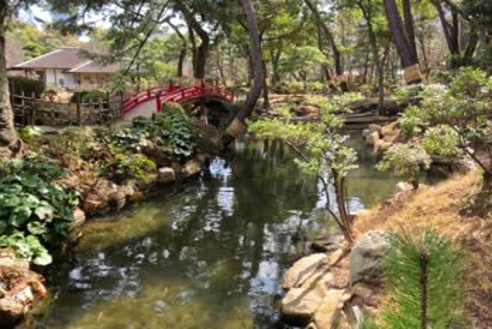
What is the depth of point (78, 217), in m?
7.213
